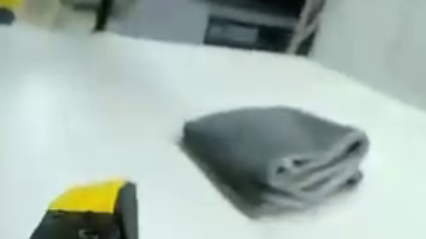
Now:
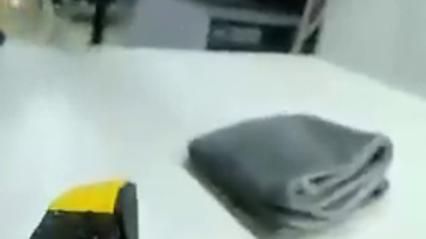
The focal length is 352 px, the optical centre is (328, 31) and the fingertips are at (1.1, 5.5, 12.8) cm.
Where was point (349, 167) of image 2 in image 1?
[327, 154]
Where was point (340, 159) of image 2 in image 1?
[319, 146]
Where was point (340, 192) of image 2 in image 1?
[318, 176]
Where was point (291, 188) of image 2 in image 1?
[273, 167]
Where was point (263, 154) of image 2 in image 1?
[251, 138]
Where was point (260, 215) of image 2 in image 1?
[243, 190]
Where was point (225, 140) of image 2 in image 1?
[217, 125]
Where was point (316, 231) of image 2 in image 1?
[294, 209]
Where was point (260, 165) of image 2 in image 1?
[247, 148]
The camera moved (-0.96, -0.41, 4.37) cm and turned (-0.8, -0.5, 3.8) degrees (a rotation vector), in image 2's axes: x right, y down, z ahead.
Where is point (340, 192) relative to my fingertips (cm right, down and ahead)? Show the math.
In image 1: (318, 176)
Lens distortion: too large to triangulate
Depth by eye ≈ 32.6 cm
Right of the camera ≈ 1.2 cm
Down from the camera ≈ 16.2 cm
Offset = (right, down, depth) - fingertips = (1.2, 16.2, 32.6) - (1.1, 5.5, 12.8) = (0.1, 10.7, 19.8) cm
Between the fingers? no
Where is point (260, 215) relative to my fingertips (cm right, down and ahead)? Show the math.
In image 1: (243, 190)
Lens distortion: too large to triangulate
Depth by eye ≈ 28.9 cm
Right of the camera ≈ -6.3 cm
Down from the camera ≈ 17.1 cm
Offset = (right, down, depth) - fingertips = (-6.3, 17.1, 28.9) - (1.1, 5.5, 12.8) = (-7.4, 11.6, 16.1) cm
Between the fingers? no
